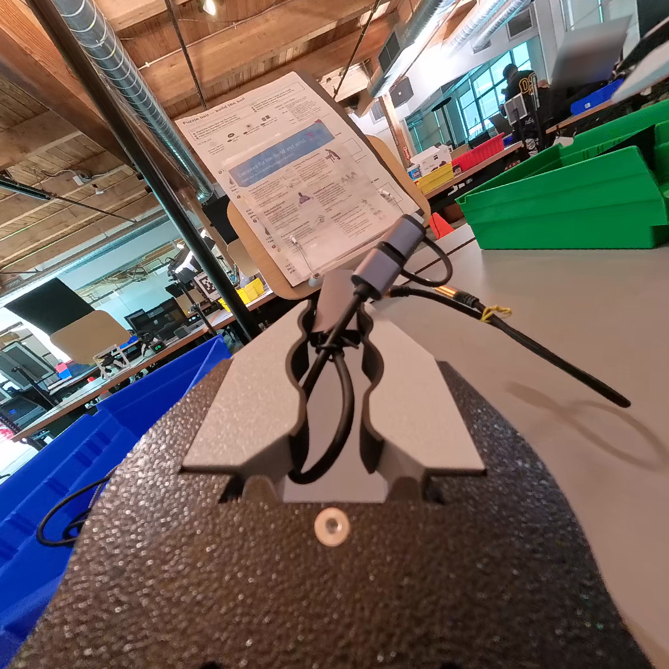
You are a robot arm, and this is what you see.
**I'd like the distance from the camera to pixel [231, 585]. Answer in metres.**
0.043 m

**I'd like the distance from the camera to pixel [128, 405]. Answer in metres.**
0.431 m

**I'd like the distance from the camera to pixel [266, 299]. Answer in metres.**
1.745 m

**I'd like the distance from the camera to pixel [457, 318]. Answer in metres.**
0.345 m

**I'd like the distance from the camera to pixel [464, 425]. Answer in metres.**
0.073 m

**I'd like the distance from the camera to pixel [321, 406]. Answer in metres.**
0.318 m

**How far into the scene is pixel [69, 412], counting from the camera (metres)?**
1.718 m

